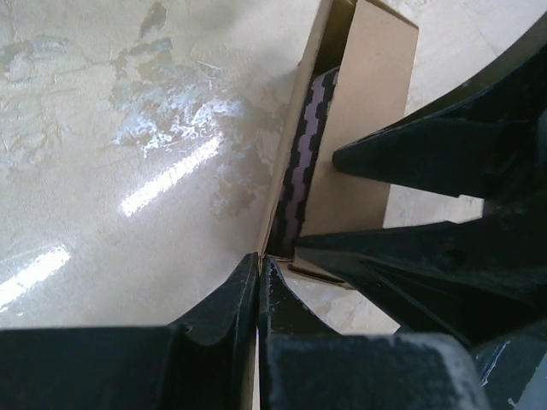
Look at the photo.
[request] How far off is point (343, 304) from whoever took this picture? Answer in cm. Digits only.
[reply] 28.2
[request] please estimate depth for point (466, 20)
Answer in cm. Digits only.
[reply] 37.5
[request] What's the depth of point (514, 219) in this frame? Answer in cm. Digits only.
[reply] 8.1
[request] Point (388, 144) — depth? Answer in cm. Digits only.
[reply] 16.0
